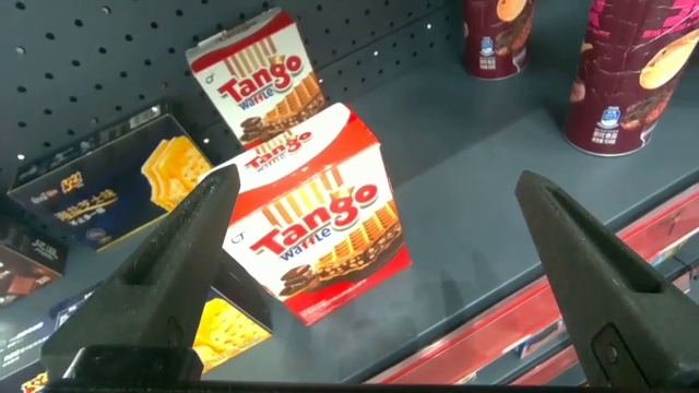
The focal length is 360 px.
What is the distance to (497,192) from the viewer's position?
31.6 centimetres

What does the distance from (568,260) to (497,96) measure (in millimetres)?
337

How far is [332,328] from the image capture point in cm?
27.7

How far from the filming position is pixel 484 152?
34.7 cm

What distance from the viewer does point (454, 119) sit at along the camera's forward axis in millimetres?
384

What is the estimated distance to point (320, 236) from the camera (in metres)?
0.219

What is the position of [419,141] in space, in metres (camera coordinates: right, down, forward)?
(0.072, -0.062, 0.376)

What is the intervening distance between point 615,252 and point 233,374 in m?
0.271

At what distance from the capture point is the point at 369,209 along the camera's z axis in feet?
0.733

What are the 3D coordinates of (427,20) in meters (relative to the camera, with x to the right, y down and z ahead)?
(0.091, -0.214, 0.424)

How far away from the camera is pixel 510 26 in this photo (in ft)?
1.170

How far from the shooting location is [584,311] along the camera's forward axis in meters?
0.087

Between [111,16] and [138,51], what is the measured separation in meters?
0.032

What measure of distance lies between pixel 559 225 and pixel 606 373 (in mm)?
38

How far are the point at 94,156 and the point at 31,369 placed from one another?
0.633 ft

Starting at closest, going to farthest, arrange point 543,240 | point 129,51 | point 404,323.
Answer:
point 543,240 < point 404,323 < point 129,51

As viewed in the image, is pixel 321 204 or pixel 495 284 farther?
pixel 495 284

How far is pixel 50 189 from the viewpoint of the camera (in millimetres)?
328

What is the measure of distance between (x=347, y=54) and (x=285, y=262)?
0.285 meters

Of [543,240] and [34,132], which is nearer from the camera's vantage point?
[543,240]

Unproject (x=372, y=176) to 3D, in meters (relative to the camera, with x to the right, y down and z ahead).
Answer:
(0.013, -0.014, 0.205)

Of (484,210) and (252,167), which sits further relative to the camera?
(484,210)

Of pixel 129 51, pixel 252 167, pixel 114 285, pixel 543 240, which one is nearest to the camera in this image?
pixel 114 285
